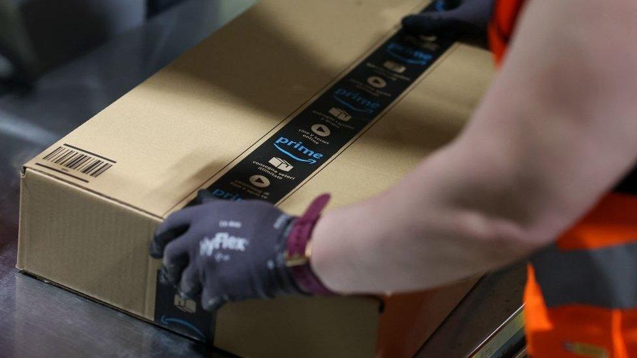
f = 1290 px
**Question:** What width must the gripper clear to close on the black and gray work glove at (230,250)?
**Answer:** 0.085 m.

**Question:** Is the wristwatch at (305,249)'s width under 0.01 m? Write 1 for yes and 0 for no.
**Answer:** 0

